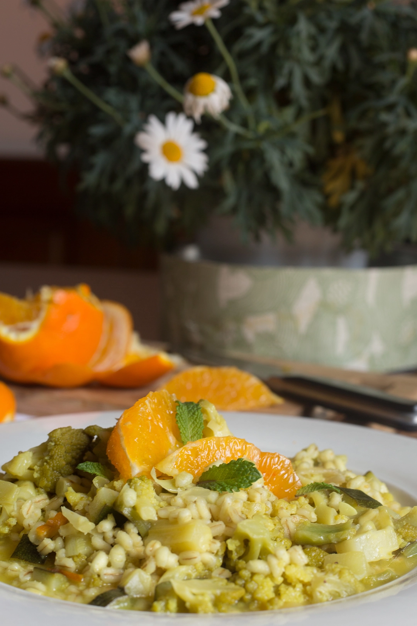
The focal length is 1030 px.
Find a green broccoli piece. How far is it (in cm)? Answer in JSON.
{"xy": [60, 456], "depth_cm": 41.3}
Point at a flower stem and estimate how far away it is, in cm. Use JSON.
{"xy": [231, 69], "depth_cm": 67.6}
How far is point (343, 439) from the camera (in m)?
0.49
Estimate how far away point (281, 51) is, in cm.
68.5
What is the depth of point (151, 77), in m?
0.71
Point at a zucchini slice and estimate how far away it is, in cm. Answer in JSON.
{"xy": [107, 597], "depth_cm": 35.6}
